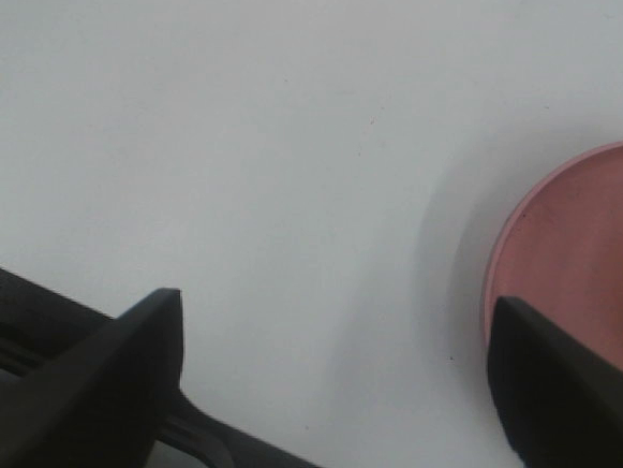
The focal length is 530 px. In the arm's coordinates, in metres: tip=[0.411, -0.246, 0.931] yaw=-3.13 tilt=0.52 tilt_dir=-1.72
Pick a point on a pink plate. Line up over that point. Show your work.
Pink plate: pixel (579, 244)
Where the gripper would land: (304, 296)
Offset right in the picture ≈ 0.158 m
Offset up in the picture ≈ 0.030 m
Picture right, in the arm's axes = (cos(yaw), sin(yaw)) = (cos(-3.13), sin(-3.13)) = (-1.000, -0.012)
Picture up, in the arm's axes = (-sin(yaw), cos(yaw)) = (0.012, -1.000)
Move = offset right · picture right + offset up · picture up = 0.158 · (-1.000, -0.012) + 0.030 · (0.012, -1.000) = (-0.158, -0.032) m
Goal = tip + move = (0.411, -0.246) + (-0.158, -0.032) = (0.253, -0.278) m
Length of the move = √((-0.158)² + (-0.032)²) = 0.161 m
Lined up before the move (within 0.02 m)? 0.161 ≥ 0.02, so no
